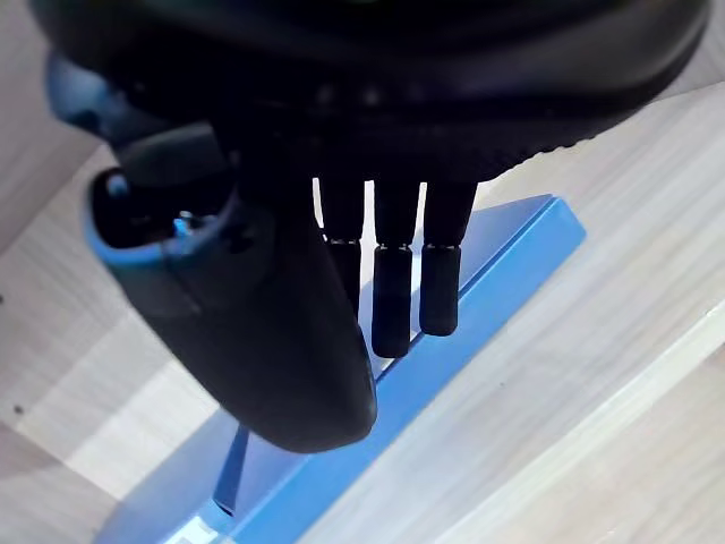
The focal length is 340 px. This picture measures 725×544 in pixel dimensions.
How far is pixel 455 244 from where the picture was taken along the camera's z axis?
13.4cm

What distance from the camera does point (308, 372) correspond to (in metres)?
0.069

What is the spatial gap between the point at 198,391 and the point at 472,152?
53.3cm

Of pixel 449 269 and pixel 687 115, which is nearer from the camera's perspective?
pixel 449 269

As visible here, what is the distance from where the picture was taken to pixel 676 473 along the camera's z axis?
43.1 cm

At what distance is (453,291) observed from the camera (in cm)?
13.7

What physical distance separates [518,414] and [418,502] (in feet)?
0.237

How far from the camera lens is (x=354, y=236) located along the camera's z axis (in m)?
0.133

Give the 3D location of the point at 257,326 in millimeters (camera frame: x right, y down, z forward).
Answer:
(-19, 9, 59)

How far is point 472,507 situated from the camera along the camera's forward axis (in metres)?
0.166

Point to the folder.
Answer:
[487, 283]

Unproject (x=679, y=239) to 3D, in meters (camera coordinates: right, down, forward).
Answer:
(0.172, -0.019, 0.190)

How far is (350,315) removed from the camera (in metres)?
0.073

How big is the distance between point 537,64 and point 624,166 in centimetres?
31.1

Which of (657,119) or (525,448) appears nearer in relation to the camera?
(525,448)

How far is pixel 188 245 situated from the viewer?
0.049 metres

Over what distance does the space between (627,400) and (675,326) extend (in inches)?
1.66

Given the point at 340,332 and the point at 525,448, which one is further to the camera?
the point at 525,448
